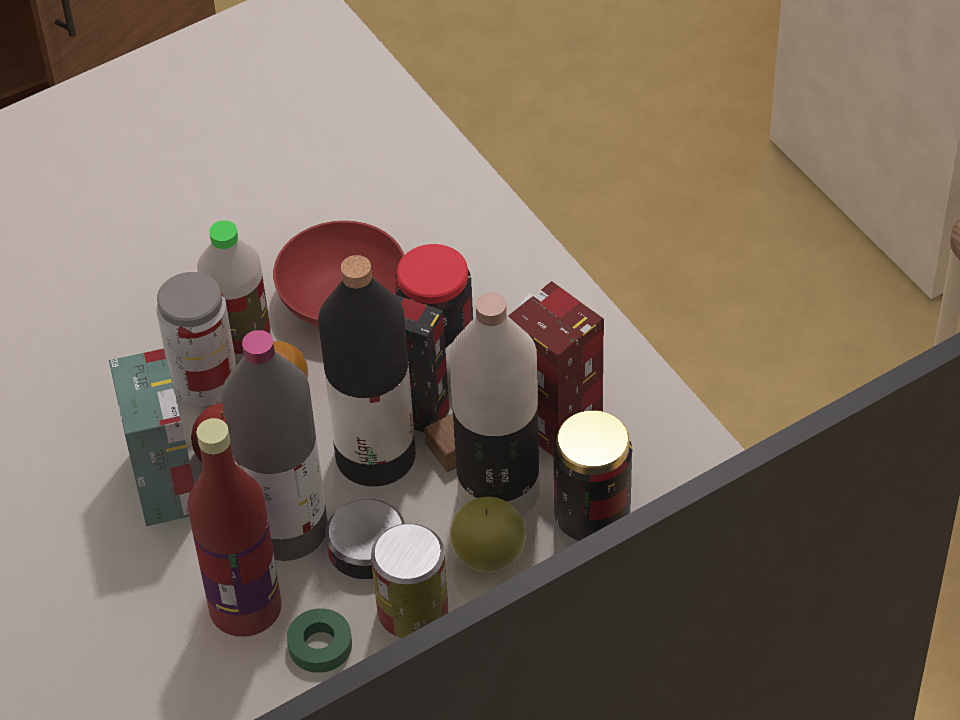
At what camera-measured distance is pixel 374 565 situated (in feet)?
8.181

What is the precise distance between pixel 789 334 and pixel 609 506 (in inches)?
53.70

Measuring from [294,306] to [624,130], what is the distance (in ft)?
4.781

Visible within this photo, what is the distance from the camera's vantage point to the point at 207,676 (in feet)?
8.343

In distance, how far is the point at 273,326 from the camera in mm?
2833

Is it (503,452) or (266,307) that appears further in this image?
(266,307)

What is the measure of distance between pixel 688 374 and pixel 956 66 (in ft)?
2.091

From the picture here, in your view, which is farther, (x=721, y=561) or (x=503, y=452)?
(x=503, y=452)

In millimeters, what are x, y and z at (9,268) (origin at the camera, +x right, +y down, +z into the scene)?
(-548, -107, 2901)

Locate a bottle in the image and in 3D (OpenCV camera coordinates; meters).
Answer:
(367, 378), at (-0.115, 0.019, 2.542)

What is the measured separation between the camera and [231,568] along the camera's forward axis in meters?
2.474

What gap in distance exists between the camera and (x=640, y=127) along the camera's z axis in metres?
4.176

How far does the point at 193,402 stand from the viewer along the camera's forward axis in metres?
2.753

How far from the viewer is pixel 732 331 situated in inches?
153.20

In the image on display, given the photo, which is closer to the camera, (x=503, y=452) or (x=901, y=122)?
(x=503, y=452)

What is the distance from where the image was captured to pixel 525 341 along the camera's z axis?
97.67 inches

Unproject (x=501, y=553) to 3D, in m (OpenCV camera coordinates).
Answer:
(0.022, 0.199, 2.566)

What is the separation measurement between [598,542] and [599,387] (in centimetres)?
64.7
